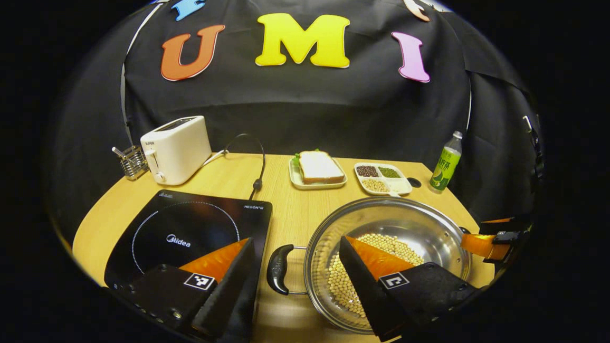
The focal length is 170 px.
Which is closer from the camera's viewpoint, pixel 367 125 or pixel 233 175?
pixel 233 175

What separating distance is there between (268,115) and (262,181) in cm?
28.6

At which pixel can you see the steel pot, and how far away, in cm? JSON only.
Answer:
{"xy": [425, 243], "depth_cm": 21.0}

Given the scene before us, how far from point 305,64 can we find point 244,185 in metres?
0.48

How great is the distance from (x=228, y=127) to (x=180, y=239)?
0.49 m

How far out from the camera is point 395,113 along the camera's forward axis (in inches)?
22.03

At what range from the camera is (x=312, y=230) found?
28.4 cm

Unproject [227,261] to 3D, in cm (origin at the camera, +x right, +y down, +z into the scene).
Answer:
(-5.6, 7.5, 9.7)

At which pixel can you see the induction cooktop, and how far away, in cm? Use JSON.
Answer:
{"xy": [191, 236], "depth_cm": 18.9}

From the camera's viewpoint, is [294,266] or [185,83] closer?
[294,266]

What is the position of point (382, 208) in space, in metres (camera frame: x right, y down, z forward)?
(0.128, 0.070, 0.252)

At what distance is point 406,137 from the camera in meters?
0.61

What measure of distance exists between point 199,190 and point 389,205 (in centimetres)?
41.2

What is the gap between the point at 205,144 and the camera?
1.511ft

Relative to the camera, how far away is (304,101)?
0.53 metres

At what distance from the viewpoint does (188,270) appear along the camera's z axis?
0.07 meters

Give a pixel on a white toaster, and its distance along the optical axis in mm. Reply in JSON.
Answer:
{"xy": [176, 149], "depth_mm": 317}

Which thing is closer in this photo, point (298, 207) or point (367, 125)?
point (298, 207)

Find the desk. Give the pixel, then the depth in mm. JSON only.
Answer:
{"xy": [291, 209], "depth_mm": 329}

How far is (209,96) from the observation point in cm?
48.5

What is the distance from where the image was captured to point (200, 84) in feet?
1.49
